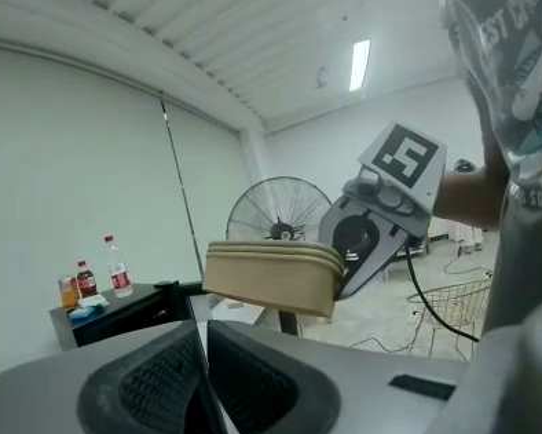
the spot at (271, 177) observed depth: 358.5 centimeters
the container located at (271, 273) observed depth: 21.4 centimeters
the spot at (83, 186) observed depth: 82.0 centimeters
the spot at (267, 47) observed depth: 191.7 centimeters
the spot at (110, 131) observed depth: 104.4 centimeters
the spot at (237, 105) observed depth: 276.2 centimeters
